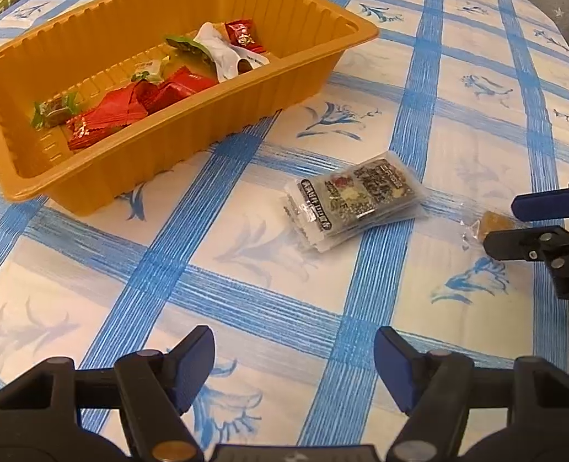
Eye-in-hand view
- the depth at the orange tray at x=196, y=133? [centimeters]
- About 26 cm from the camera.
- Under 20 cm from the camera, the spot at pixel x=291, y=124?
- nope
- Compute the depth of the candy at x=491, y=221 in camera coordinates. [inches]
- Depth: 9 in.
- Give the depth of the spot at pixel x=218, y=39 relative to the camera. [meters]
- The depth is 0.33 m.
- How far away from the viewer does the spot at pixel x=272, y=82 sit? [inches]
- I'd estimate 10 in.
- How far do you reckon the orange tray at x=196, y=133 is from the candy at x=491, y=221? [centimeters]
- That's roughly 20 cm.
